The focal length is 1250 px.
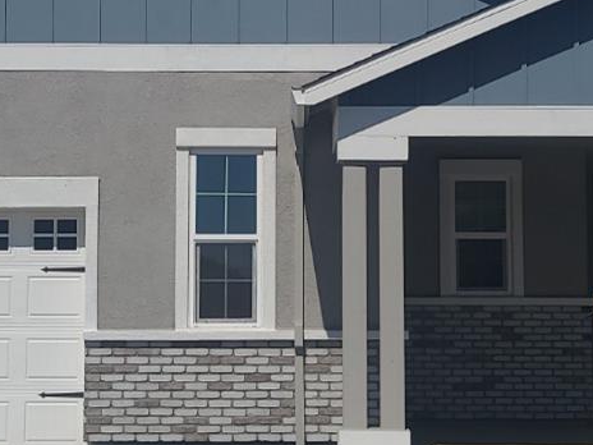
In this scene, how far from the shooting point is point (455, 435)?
12.9 metres

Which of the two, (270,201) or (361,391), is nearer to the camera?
(361,391)

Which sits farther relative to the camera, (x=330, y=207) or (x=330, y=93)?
(x=330, y=207)

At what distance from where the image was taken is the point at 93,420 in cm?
1226

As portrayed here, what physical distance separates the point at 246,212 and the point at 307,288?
97cm

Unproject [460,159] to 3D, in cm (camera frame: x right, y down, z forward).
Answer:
(187, -72, 1412)

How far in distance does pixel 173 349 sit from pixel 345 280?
2.40 metres

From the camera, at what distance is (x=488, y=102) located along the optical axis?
34.6ft

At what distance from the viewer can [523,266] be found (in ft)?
46.2

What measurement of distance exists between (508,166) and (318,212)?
286cm

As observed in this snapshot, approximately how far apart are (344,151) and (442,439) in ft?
11.7

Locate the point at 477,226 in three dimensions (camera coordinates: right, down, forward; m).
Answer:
(2.07, 0.05, 14.23)

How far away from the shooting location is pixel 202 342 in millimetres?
12243

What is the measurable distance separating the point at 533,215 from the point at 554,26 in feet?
13.0

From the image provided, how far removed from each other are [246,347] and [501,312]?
10.9 feet

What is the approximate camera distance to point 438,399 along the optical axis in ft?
46.1

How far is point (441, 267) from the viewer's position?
1410 cm

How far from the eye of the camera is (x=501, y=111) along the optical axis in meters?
10.5

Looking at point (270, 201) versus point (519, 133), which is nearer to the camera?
point (519, 133)

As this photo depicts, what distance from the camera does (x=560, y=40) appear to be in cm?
1052

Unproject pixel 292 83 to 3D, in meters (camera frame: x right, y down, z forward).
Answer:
(-0.04, -1.39, 12.50)
